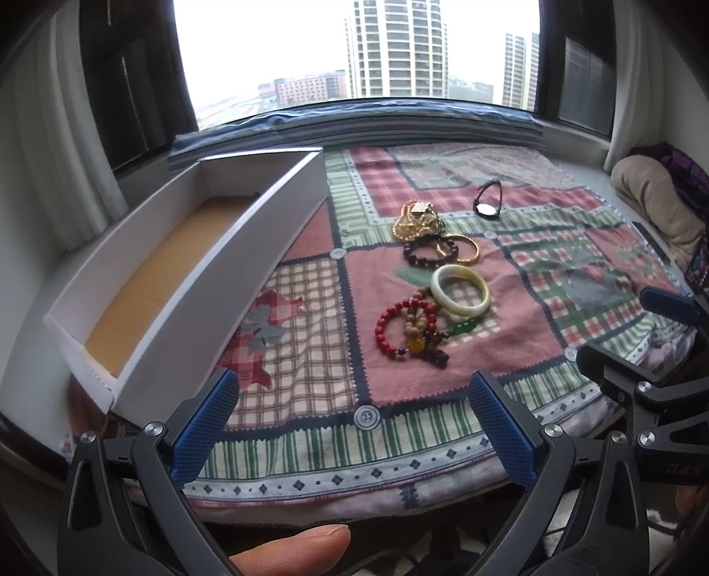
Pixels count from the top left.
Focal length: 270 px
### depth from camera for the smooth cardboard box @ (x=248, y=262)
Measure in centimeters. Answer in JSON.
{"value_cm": 31.1}

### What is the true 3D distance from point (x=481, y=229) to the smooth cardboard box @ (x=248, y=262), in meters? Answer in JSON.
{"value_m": 0.360}

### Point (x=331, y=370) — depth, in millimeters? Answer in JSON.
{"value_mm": 263}

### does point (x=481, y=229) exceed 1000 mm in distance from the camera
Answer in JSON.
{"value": false}

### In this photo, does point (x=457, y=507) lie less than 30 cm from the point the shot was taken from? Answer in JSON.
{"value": true}

